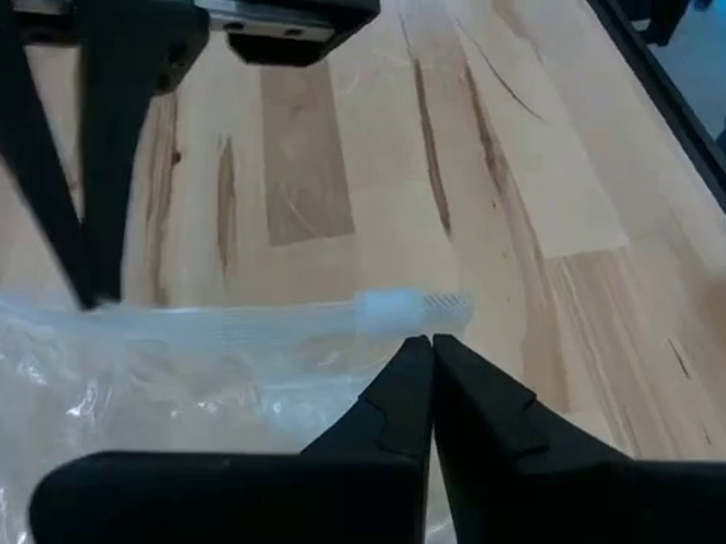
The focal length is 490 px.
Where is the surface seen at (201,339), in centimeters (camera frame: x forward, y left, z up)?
(22.2, 7.3, -3.1)

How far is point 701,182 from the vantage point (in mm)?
253

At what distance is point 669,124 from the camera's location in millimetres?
274

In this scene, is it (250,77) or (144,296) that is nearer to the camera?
(144,296)

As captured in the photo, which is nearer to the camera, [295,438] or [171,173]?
[295,438]

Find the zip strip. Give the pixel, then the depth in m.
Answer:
[404,315], 0.223 m

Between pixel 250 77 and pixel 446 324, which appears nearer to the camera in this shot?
pixel 446 324

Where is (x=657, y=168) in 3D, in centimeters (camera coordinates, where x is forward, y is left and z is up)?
(25.9, -15.8, 5.6)

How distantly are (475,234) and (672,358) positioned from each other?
4.02 inches

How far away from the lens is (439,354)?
9.3 cm

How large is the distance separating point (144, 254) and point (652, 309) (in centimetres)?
24.5

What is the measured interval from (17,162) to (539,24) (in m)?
0.329

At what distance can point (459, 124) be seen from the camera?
0.285 meters

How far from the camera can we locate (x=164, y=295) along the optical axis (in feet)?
0.776

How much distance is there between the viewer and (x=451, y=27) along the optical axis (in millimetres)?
338

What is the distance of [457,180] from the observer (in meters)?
0.263

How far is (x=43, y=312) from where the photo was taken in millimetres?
234

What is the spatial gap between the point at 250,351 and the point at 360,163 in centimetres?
12.1
